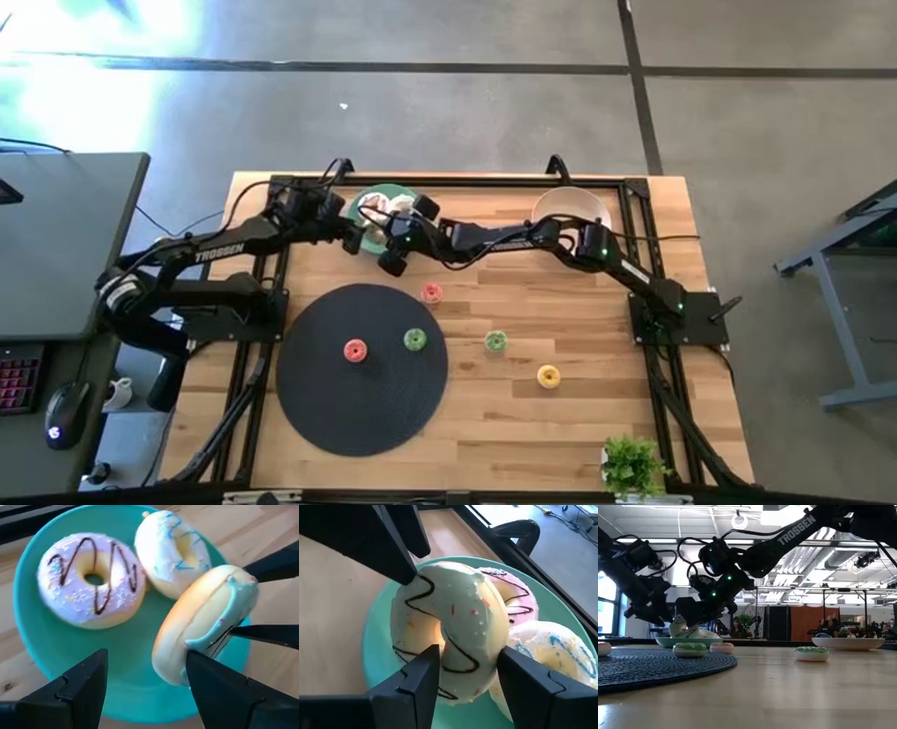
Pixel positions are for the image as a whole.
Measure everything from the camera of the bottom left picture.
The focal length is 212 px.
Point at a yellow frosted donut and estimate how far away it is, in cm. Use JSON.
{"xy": [203, 623], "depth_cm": 10.0}
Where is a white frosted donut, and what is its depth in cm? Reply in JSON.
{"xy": [174, 552], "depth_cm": 16.6}
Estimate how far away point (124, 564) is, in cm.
16.6
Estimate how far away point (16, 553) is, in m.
0.182
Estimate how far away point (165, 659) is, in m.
0.110
